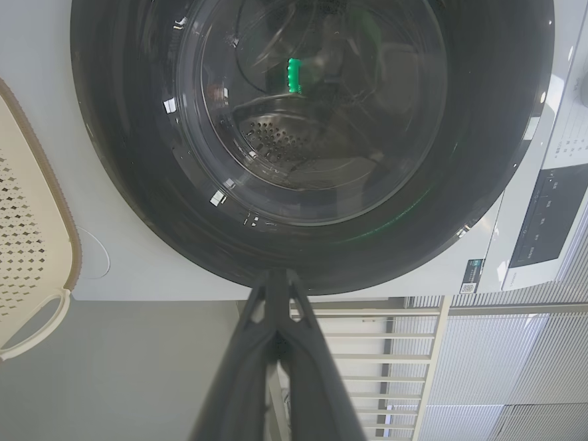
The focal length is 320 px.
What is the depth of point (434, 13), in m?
0.289
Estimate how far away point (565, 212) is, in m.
0.404
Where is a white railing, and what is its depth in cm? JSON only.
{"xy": [379, 360], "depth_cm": 154.1}
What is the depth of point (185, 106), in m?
0.360
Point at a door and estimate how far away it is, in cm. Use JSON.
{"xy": [127, 161], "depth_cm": 34.6}
